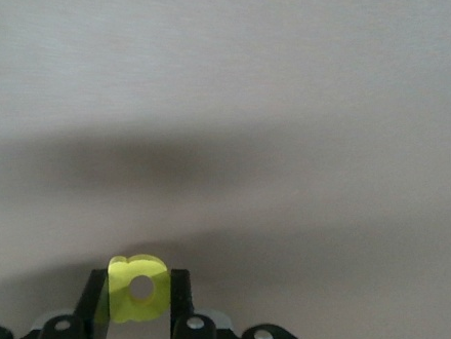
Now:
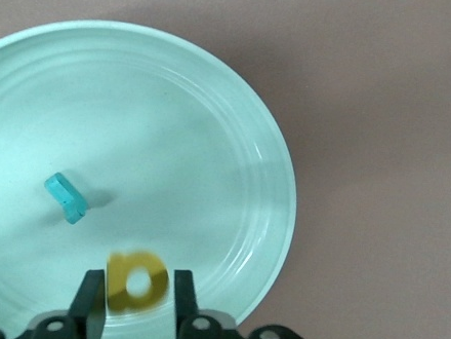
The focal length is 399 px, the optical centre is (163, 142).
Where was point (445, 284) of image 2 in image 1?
out of view
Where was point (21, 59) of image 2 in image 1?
out of view
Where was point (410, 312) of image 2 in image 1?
out of view
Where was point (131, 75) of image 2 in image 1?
out of view
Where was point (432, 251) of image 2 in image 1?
out of view
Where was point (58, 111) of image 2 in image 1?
out of view
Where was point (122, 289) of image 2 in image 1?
moved
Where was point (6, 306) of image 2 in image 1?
out of view
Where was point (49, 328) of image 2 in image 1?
on the gripper
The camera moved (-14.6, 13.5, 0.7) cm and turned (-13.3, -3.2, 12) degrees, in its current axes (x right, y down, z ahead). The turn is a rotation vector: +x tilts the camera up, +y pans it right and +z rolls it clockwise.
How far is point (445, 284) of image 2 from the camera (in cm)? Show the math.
Match in image 1: out of view, so can't triangulate
Depth by eye: about 25.9 cm
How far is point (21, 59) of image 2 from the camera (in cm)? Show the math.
Match in image 1: out of view, so can't triangulate
Depth by eye: about 18.0 cm
